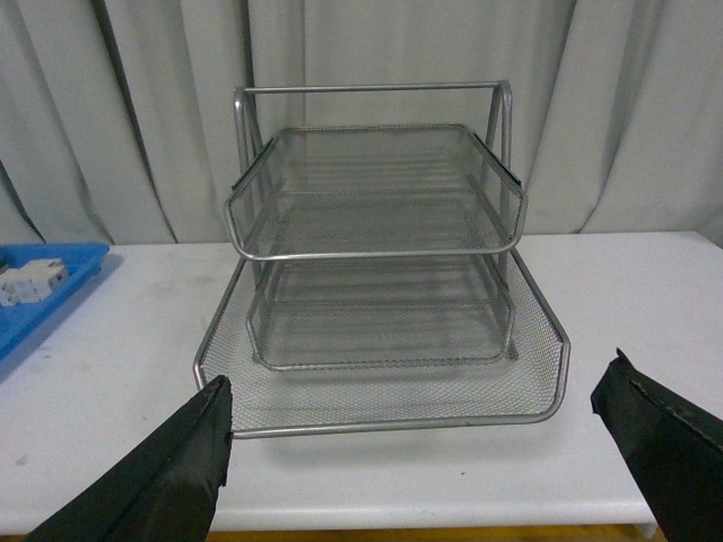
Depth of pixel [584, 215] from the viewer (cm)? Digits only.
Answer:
70.0
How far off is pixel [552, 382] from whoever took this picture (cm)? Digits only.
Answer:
29.7
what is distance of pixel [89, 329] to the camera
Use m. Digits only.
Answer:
0.547
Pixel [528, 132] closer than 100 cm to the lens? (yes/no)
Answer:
yes
